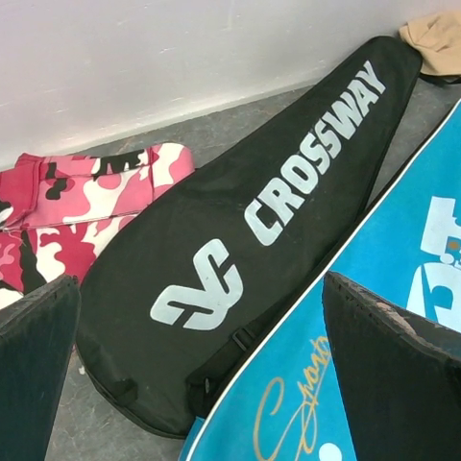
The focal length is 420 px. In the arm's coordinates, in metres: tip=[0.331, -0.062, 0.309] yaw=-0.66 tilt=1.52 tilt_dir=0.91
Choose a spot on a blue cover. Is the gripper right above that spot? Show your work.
Blue cover: pixel (426, 254)
Spot straight below the gripper: (225, 430)
Offset right in the image: about 0.223 m
Offset up in the image: about 0.171 m
Image right, in the arm's axes = (cos(yaw), sin(yaw)) = (cos(-0.66), sin(-0.66)) = (0.790, -0.613)
Image up, in the arm's axes = (-sin(yaw), cos(yaw)) = (0.613, 0.790)
Move = offset right * image right + offset up * image up = 0.223 * (0.790, -0.613) + 0.171 * (0.613, 0.790) = (0.281, -0.002) m
New position = tip + move = (0.331, -0.062) + (0.281, -0.002) = (0.612, -0.064) m
Distance to move = sqrt(0.281^2 + (-0.002)^2) = 0.281 m
Lined up (within 0.02 m)? 0.281 >= 0.02, so no
